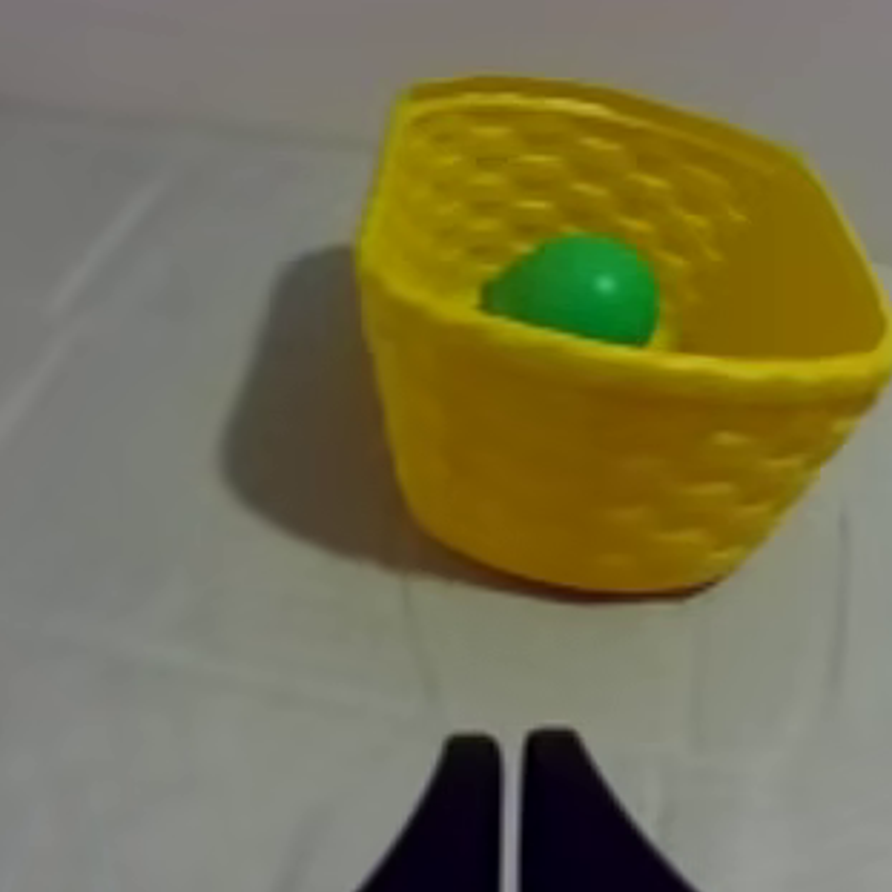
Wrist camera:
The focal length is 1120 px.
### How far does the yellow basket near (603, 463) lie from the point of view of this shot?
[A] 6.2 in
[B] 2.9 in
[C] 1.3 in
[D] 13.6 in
D

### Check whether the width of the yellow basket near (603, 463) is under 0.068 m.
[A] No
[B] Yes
A

